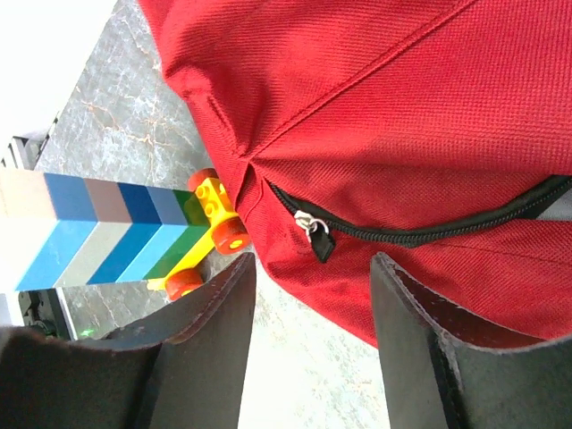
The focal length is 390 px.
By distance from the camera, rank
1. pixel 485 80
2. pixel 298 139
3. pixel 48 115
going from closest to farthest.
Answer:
pixel 485 80
pixel 298 139
pixel 48 115

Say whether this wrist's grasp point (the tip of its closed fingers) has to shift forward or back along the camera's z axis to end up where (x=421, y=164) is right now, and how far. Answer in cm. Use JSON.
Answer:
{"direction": "back", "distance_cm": 2.3}

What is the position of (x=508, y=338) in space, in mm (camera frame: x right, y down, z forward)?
(40, 22, 66)

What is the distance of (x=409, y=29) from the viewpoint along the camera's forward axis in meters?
0.121

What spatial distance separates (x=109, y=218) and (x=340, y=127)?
14.3 centimetres

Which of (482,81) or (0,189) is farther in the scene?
(0,189)

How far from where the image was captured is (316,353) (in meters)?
0.243

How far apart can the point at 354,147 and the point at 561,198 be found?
80 mm

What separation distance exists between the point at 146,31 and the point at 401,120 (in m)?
0.348

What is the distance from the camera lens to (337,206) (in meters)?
0.164

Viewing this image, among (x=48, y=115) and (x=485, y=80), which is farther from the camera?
(x=48, y=115)

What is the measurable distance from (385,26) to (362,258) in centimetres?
10.4

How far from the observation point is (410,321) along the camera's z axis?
8.2cm

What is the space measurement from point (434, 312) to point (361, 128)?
6.9 centimetres

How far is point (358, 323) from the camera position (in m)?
0.191

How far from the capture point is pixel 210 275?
0.307 m

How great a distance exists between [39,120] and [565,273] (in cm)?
64.1

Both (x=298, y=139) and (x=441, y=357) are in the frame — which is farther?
(x=298, y=139)

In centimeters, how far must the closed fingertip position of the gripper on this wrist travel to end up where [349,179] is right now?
3.5

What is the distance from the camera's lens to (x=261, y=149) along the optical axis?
155 millimetres

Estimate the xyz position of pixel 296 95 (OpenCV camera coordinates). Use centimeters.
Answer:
(0.4, -4.5, 14.6)

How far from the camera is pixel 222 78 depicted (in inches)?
5.82

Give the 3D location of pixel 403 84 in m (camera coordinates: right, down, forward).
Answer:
(0.038, -0.042, 0.123)

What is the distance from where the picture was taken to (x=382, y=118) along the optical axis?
12.6 centimetres

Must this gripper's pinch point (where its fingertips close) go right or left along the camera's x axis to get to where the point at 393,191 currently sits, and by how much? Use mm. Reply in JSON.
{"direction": "right", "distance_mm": 33}

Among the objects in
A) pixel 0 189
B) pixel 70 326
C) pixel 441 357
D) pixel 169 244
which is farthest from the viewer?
pixel 70 326

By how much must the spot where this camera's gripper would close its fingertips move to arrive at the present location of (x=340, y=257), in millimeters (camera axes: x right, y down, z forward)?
(17, 4, 41)
